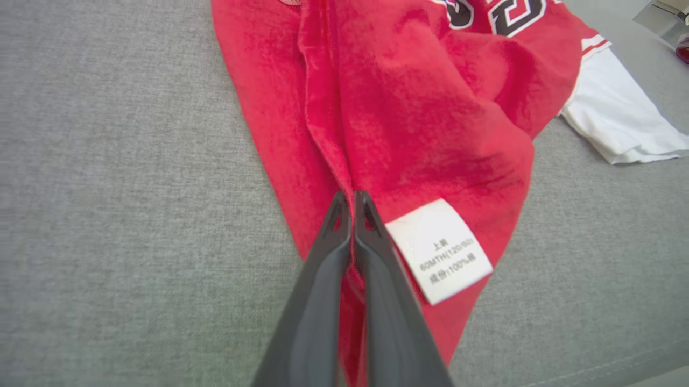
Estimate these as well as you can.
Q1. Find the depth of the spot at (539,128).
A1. 0.130 m

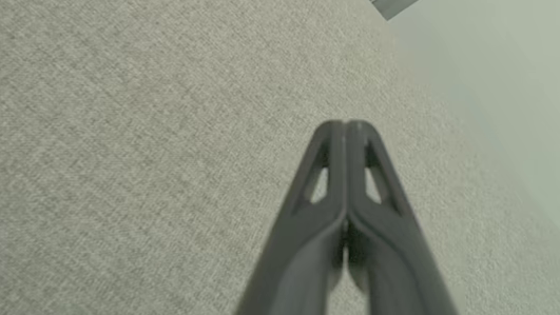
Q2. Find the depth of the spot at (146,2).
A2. 0.228 m

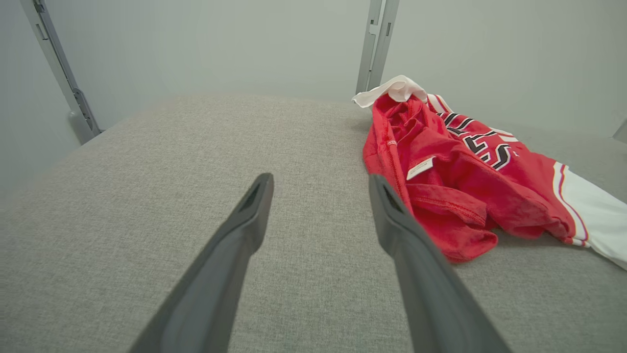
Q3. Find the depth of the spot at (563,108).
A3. 0.798 m

